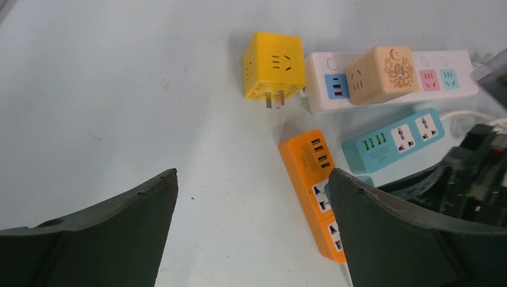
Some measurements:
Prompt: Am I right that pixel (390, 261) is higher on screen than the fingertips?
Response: no

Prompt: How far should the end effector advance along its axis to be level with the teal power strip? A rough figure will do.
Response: 13 centimeters

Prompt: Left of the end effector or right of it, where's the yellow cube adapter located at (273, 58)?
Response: right

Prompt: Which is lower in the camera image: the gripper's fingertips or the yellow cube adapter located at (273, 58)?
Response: the gripper's fingertips

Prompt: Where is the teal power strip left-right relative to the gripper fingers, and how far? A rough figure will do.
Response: right by 16 centimeters

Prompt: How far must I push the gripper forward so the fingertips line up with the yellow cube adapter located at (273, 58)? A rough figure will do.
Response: 17 centimeters

